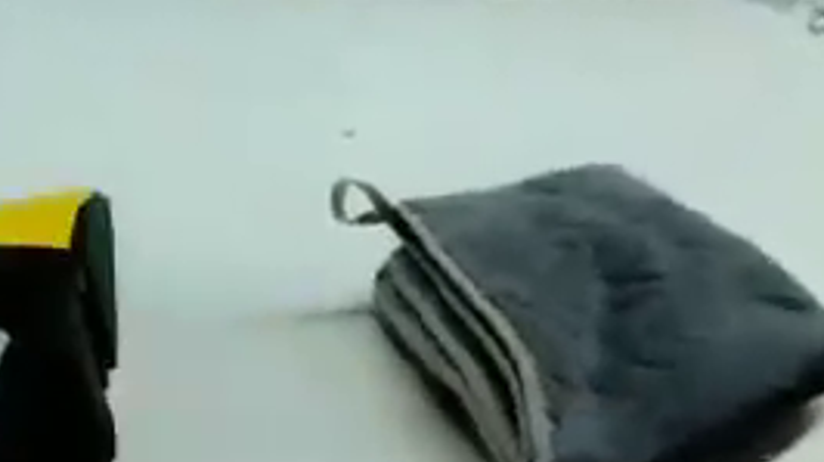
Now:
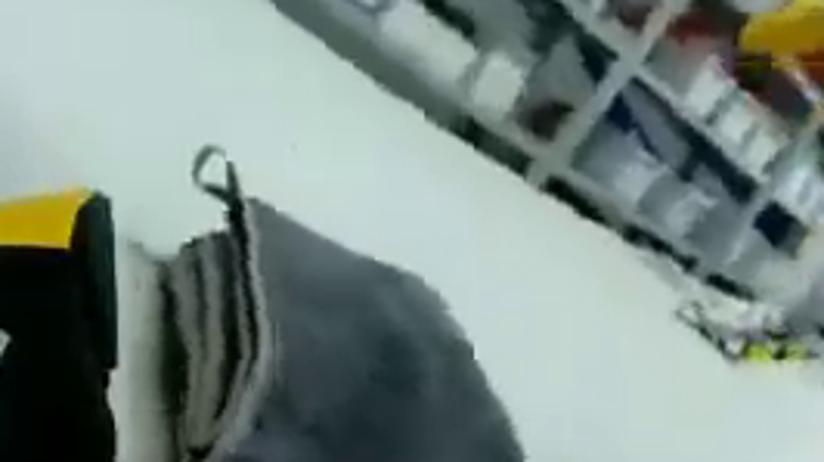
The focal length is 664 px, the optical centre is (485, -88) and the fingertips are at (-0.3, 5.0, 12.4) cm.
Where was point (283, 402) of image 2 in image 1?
[556, 379]
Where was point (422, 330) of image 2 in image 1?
[616, 210]
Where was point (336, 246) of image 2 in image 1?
[494, 191]
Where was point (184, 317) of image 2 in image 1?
[425, 355]
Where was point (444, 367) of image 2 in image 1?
[659, 232]
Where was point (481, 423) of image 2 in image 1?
[727, 263]
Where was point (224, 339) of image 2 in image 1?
[470, 353]
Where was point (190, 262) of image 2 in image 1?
[392, 295]
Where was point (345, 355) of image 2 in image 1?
[573, 288]
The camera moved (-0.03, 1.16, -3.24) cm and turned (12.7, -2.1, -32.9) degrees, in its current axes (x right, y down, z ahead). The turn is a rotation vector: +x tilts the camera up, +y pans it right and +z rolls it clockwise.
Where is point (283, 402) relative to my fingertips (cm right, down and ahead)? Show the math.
Same point in image 1: (556, 379)
Lens distortion: too large to triangulate
Depth by eye ≈ 18.5 cm
Right of the camera ≈ -7.4 cm
Down from the camera ≈ 17.9 cm
Offset = (right, down, depth) − fingertips = (-7.4, 17.9, 18.5) − (-0.3, 5.0, 12.4) = (-7.1, 12.9, 6.1) cm
Between the fingers? no
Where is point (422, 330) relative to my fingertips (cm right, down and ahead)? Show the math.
Same point in image 1: (616, 210)
Lens distortion: too large to triangulate
Depth by eye ≈ 31.4 cm
Right of the camera ≈ -3.5 cm
Down from the camera ≈ 23.1 cm
Offset = (right, down, depth) − fingertips = (-3.5, 23.1, 31.4) − (-0.3, 5.0, 12.4) = (-3.2, 18.1, 19.0) cm
Between the fingers? no
